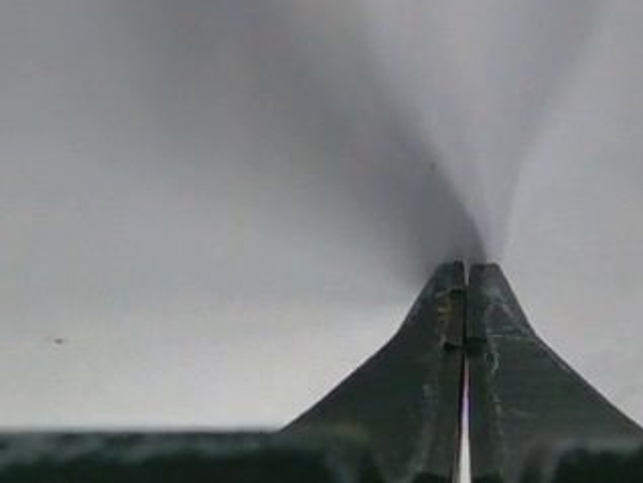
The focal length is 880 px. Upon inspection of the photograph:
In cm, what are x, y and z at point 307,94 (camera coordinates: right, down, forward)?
(-0.2, -2.1, 12.5)

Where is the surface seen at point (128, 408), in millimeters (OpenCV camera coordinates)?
(-33, 28, 158)

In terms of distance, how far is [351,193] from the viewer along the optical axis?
0.137m

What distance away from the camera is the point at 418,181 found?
13.7 centimetres

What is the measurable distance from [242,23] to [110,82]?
0.019m

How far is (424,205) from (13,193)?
60mm

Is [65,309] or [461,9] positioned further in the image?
[65,309]

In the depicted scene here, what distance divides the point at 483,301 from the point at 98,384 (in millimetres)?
68

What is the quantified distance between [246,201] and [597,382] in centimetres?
8.2

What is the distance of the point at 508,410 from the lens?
0.272ft

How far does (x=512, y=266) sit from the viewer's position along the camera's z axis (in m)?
0.149

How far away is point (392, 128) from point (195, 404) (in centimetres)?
6.2

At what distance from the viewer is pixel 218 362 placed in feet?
0.506

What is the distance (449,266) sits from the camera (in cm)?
14.2

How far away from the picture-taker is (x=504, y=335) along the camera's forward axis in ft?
0.350

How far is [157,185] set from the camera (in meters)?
0.132

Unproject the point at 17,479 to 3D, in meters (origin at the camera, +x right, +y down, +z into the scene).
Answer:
(-0.011, 0.009, 0.036)

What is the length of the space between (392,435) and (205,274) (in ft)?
0.226

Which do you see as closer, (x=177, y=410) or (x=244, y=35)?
(x=244, y=35)

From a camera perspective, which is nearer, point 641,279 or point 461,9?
point 461,9

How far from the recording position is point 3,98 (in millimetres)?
121
